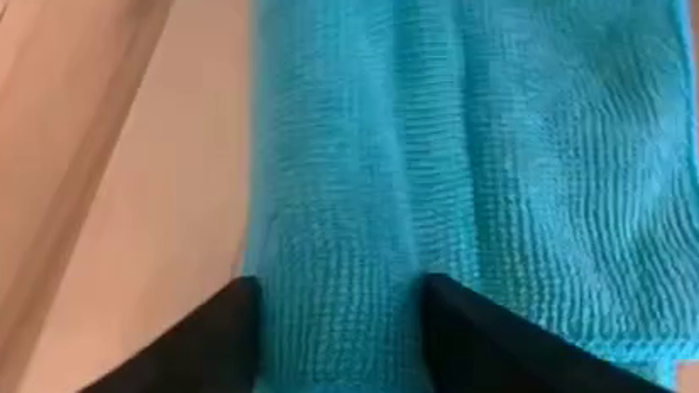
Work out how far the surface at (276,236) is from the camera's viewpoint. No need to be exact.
11 centimeters.
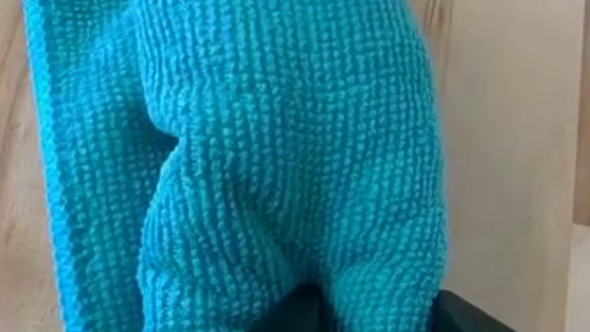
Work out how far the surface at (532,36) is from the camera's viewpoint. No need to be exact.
14 centimeters.
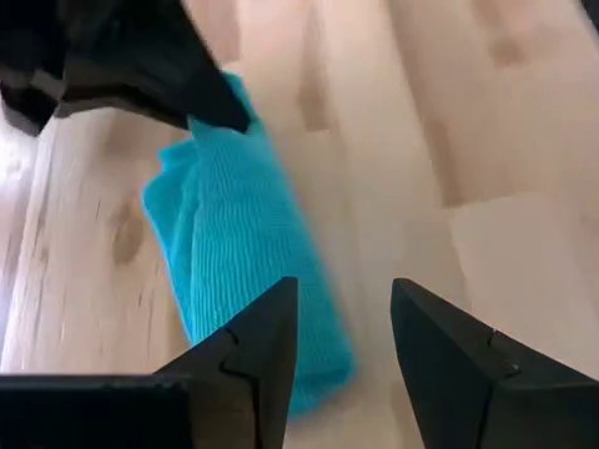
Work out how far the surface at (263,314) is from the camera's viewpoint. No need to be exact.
8 centimeters.
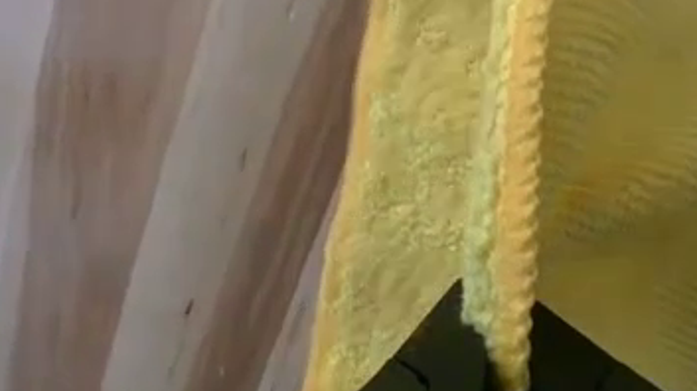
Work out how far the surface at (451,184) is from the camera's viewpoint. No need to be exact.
13 centimeters.
